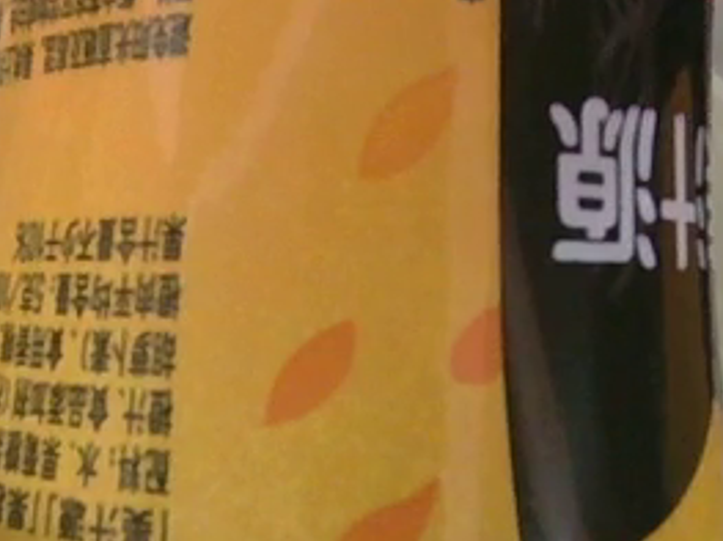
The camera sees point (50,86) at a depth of 0.061 m.
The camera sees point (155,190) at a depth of 0.057 m.
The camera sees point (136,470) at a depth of 0.057 m.
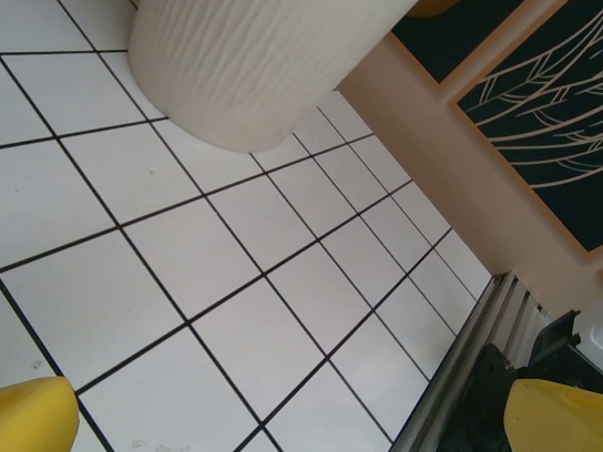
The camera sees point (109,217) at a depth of 0.361 m.
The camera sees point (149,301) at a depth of 0.341 m.
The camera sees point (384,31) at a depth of 0.428 m.
